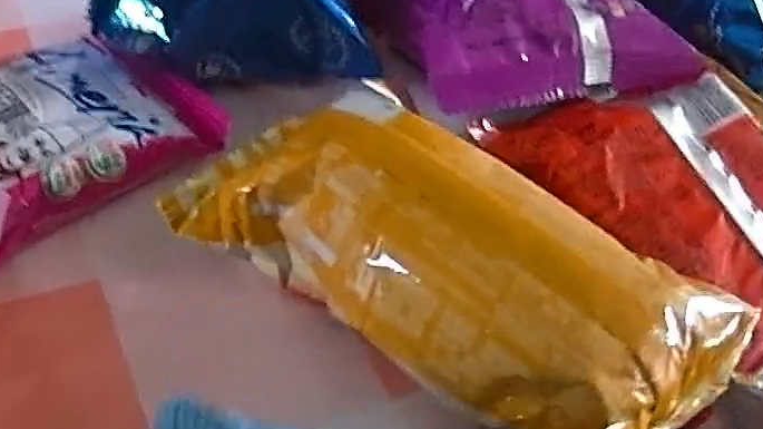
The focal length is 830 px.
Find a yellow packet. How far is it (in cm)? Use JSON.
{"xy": [469, 274], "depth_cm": 16.4}
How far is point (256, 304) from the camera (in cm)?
20.3
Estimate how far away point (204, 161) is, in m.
0.224
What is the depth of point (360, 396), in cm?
19.3
